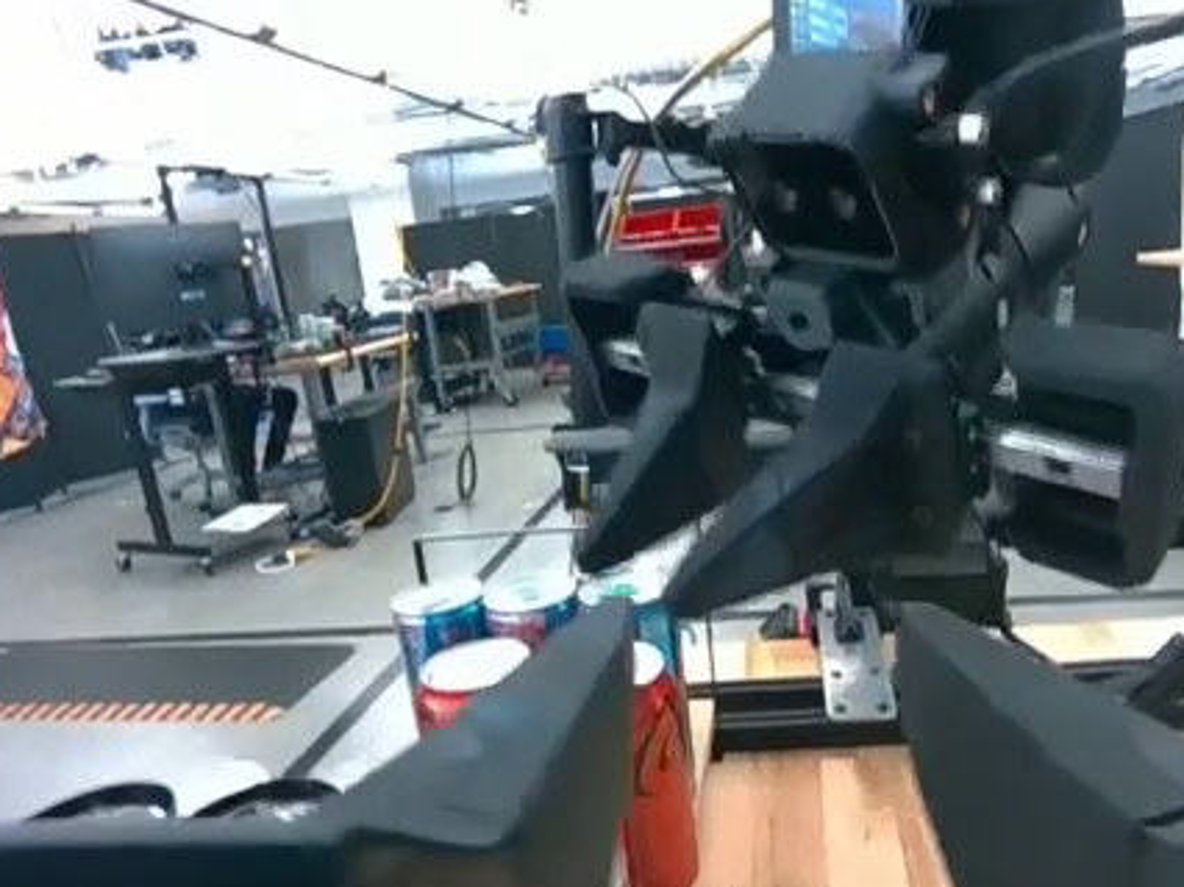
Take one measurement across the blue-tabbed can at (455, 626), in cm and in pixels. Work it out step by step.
Physical size ≈ 4.7 cm
Edge pixels: (402, 640), (485, 619)
Size in pixels = √((485 − 402)² + (640 − 619)²) = 86 px
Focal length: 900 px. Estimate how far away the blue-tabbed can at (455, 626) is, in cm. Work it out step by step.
Distance = focal length × physical size / size in pixels = 900 × 4.7 / 86 = 49.2 cm
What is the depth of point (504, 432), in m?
5.793
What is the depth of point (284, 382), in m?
4.794
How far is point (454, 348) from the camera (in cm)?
603.0
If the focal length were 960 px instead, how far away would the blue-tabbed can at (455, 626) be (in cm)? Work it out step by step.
Distance = focal length × physical size / size in pixels = 960 × 4.7 / 86 = 52.5 cm
